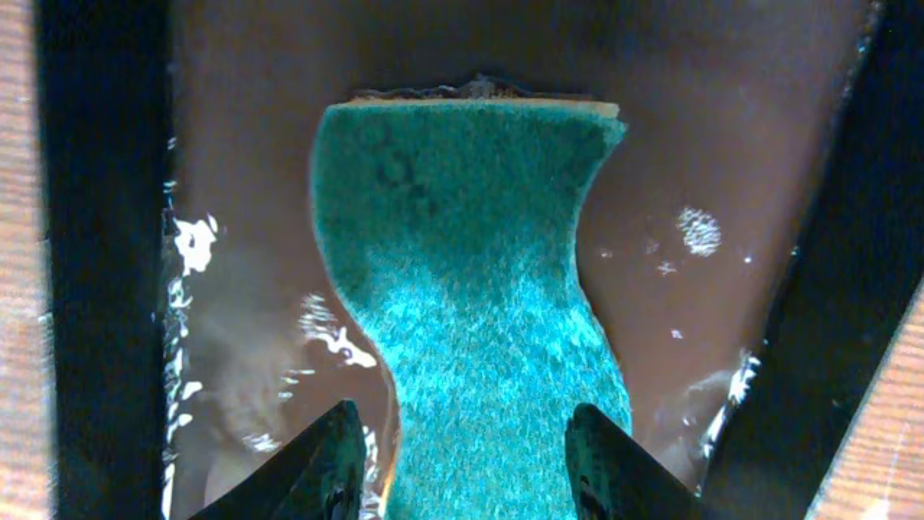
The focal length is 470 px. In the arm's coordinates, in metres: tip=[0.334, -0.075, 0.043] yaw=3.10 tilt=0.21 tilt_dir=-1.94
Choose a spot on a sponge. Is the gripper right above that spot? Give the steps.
Sponge: pixel (477, 247)
Going straight down, the gripper lands at: (453, 342)
Offset right in the picture: about 0.007 m
Offset up in the picture: about 0.027 m
Picture right, in the arm's axes = (cos(yaw), sin(yaw)) = (cos(3.10), sin(3.10)) = (-0.999, 0.042)
Picture up, in the arm's axes = (-sin(yaw), cos(yaw)) = (-0.042, -0.999)
Move = offset right * picture right + offset up * picture up = 0.007 * (-0.999, 0.042) + 0.027 * (-0.042, -0.999) = (-0.008, -0.027) m
New position = tip + move = (0.334, -0.075) + (-0.008, -0.027) = (0.326, -0.102) m
Length of the move = sqrt((-0.008)^2 + (-0.027)^2) = 0.028 m
Lined up (within 0.02 m)? 0.028 >= 0.02, so no
